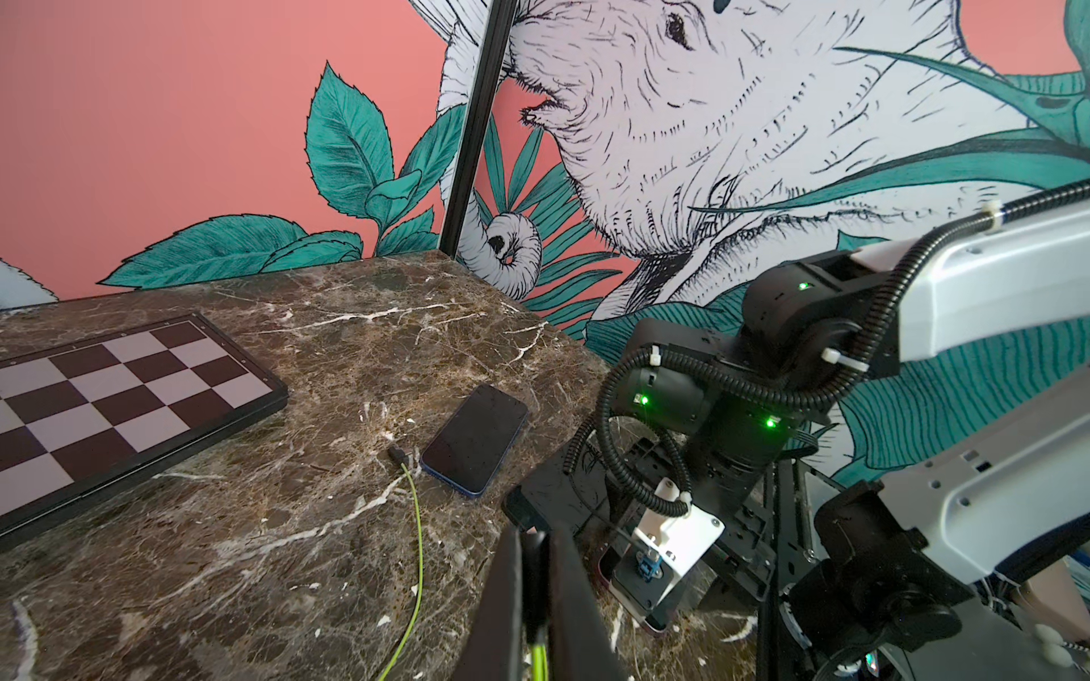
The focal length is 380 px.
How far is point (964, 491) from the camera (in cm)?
26.8
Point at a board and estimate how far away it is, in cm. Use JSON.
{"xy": [118, 400], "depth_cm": 29.6}
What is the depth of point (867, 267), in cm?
22.9
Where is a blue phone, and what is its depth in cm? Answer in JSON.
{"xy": [474, 438], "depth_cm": 41.9}
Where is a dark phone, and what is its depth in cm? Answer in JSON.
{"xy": [543, 495], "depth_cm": 39.2}
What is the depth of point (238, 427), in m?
0.339
